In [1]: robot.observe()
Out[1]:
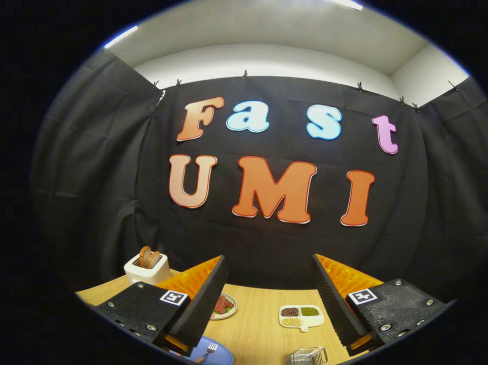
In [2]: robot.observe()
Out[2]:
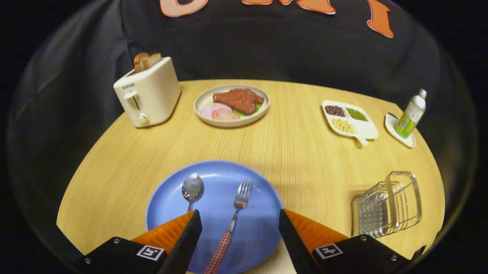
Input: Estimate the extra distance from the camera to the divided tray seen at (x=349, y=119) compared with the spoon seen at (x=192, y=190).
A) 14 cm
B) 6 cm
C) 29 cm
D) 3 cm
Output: A
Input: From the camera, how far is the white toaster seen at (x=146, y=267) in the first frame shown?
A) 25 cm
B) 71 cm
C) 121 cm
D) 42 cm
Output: D
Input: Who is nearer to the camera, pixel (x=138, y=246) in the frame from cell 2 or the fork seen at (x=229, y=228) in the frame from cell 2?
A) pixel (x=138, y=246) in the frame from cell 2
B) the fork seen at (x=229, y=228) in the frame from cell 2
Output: A
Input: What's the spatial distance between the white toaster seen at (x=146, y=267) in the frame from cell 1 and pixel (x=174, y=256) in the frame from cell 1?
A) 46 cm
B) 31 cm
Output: A
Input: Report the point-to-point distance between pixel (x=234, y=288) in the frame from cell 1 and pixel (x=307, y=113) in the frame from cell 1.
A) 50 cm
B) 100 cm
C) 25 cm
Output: B
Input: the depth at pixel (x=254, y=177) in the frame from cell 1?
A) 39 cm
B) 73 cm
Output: B
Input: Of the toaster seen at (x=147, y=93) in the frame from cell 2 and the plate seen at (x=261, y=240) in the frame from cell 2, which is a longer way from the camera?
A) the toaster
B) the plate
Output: A
